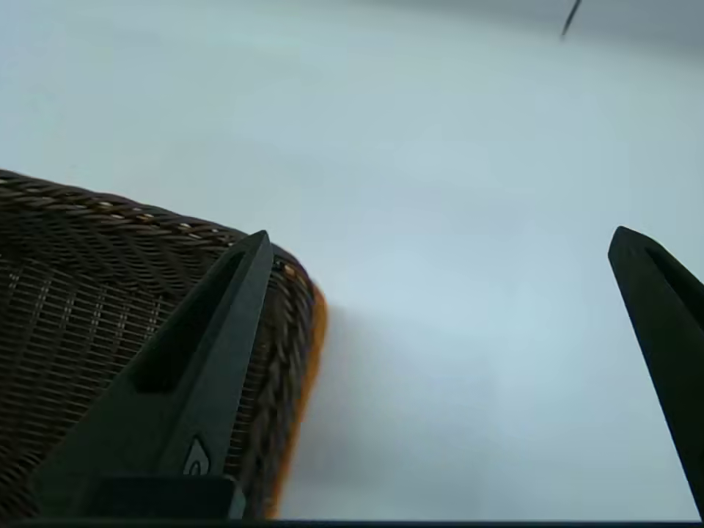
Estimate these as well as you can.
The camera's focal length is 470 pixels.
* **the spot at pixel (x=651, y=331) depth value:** 104 mm
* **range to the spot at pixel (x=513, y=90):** 420 mm
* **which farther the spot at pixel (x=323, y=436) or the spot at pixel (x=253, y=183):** the spot at pixel (x=253, y=183)
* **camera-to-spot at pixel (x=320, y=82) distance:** 438 mm
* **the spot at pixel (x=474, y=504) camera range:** 337 mm
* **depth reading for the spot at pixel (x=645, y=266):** 107 mm
